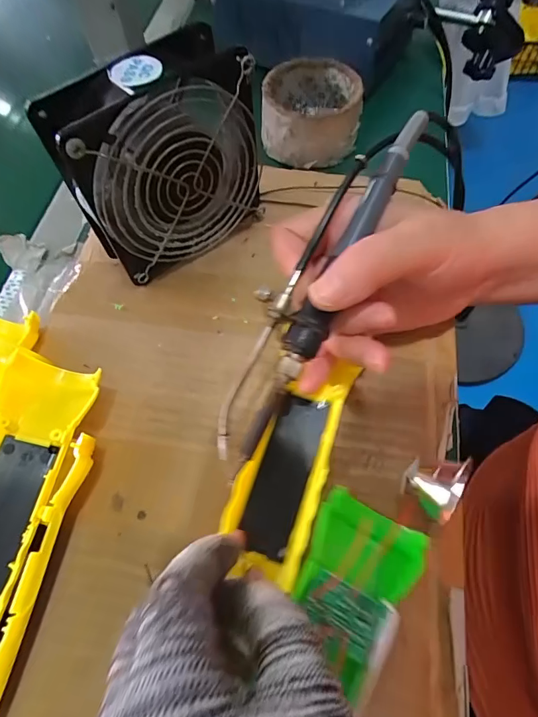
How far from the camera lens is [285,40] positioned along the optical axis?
398mm

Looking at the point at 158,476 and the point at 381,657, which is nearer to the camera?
the point at 381,657

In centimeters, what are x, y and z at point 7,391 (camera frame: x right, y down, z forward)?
(-14.8, 1.9, 23.2)

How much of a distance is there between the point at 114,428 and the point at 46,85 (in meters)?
0.403

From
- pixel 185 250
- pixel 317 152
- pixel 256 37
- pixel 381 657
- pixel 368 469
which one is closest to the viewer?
pixel 381 657

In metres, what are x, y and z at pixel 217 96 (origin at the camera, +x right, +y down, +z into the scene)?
(-0.030, -0.151, 0.235)

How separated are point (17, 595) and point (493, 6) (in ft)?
1.903

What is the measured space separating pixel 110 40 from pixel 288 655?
1.647ft

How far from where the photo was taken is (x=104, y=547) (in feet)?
0.734

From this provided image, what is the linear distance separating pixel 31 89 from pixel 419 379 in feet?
1.629

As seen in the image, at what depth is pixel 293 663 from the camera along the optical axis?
0.136 metres

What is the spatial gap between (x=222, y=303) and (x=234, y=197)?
7.6 cm

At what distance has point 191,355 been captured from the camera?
277 millimetres

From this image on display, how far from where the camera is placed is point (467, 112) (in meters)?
1.230

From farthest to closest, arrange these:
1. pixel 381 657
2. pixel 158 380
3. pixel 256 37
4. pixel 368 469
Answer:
pixel 256 37 → pixel 158 380 → pixel 368 469 → pixel 381 657

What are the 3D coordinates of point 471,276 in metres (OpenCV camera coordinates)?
(0.113, -0.046, 0.228)

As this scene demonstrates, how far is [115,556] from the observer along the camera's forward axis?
221 mm

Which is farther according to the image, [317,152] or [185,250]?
[317,152]

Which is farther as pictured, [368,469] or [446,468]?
[368,469]

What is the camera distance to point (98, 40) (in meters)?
0.393

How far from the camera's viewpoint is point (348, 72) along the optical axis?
35.7cm

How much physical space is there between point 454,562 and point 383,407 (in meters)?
0.092

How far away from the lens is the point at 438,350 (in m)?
0.277
